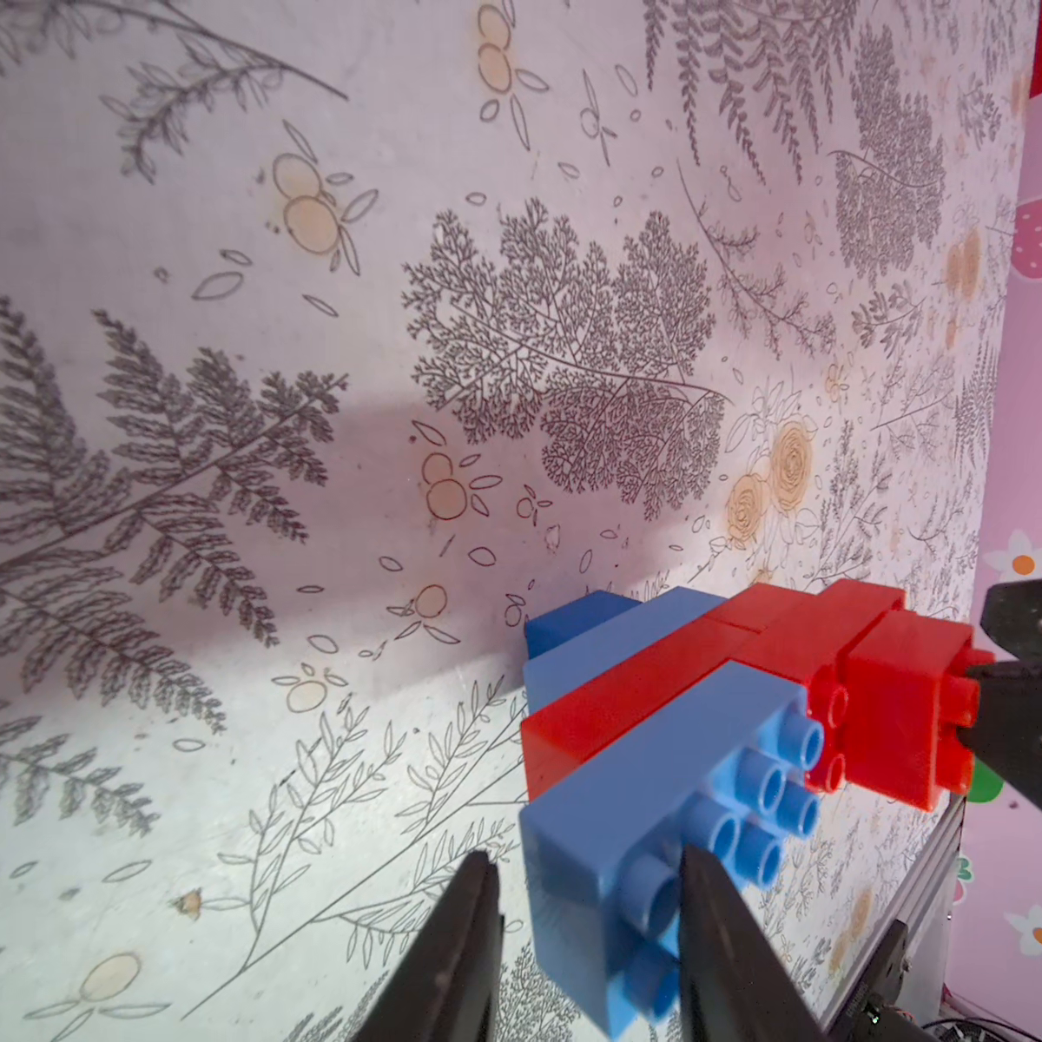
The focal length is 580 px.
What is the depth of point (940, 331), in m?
0.396
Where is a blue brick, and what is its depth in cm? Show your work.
Location: (695, 779)
Edges: (546, 972), (783, 679)
Apparent span = √((783 - 546)² + (972 - 679)²) = 377 px
Actual span ≈ 6.4 cm
Distance from the camera = focal length · actual span / apparent span = 580 · 6.4 / 377 = 9.8 cm
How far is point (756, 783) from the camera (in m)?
0.099
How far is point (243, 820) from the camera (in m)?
0.124
